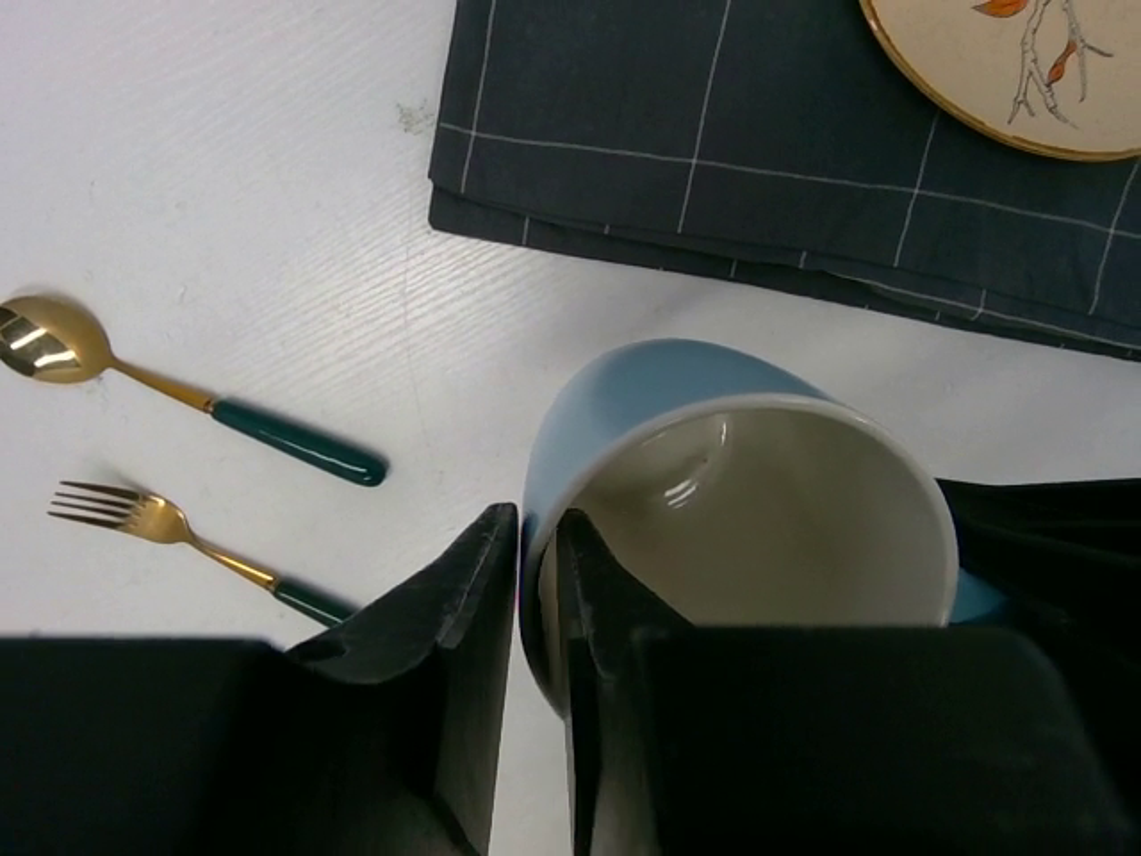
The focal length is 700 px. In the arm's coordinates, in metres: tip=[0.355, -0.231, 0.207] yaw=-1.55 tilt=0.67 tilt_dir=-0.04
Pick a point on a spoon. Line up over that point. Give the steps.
Spoon: at (180, 382)
Spot straight below the gripper: (537, 518)
Offset right in the image ≈ -0.167 m
Offset up in the image ≈ 0.005 m
Image right, in the arm's axes = (cos(yaw), sin(yaw)) = (cos(-1.55), sin(-1.55)) = (0.021, -1.000)
Image up, in the arm's axes = (-sin(yaw), cos(yaw)) = (1.000, 0.021)
Move = offset right × image right + offset up × image up = -0.167 × (0.021, -1.000) + 0.005 × (1.000, 0.021) = (0.001, 0.167) m
Goal = tip + move = (0.355, -0.231) + (0.001, 0.167) = (0.356, -0.064) m
Distance to move = √(0.001² + 0.167²) = 0.167 m
Lined up already (within 0.02 m)? 0.167 ≥ 0.02, so no
